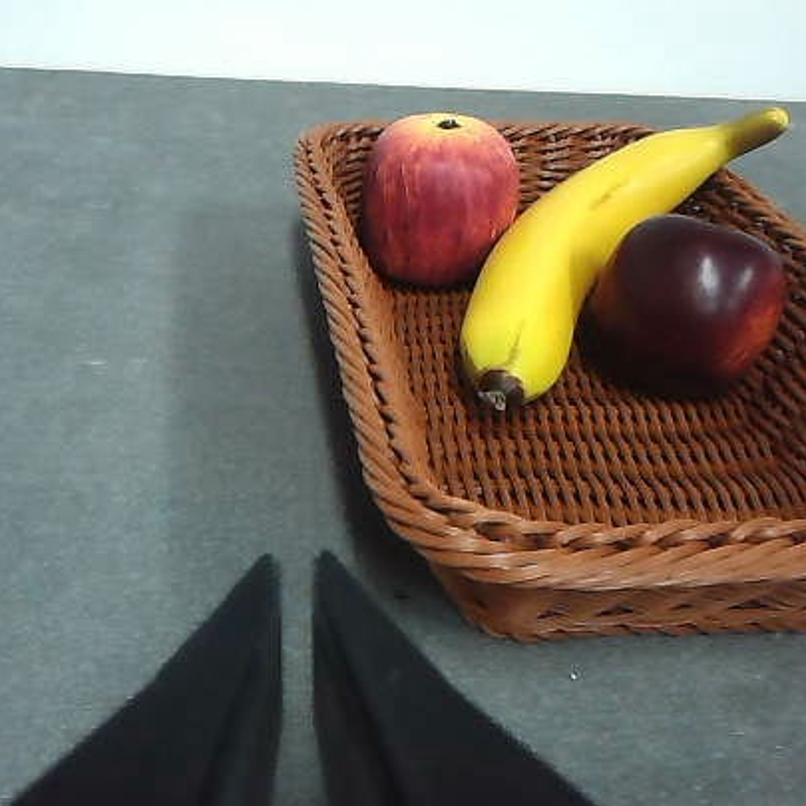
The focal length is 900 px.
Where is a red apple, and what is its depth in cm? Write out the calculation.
Position in the image: (440, 192)
Edge pixels: (439, 114), (439, 287)
Span in pixels = 287 − 114 = 173 px
True span ≈ 7.5 cm
Depth = focal length × true span / span in pixels = 900 × 7.5 / 173 = 39.0 cm
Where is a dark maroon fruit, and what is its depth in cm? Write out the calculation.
Position in the image: (685, 297)
Edge pixels: (654, 385), (718, 226)
Span in pixels = √((718 − 654)² + (385 − 226)²) = 171 px
True span ≈ 6.1 cm
Depth = focal length × true span / span in pixels = 900 × 6.1 / 171 = 32.1 cm
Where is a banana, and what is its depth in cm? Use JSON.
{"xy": [572, 243], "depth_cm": 36.8}
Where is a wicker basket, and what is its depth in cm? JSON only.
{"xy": [582, 552], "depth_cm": 21.2}
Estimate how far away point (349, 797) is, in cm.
9.3
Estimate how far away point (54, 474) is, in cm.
31.0
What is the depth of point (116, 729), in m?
0.080
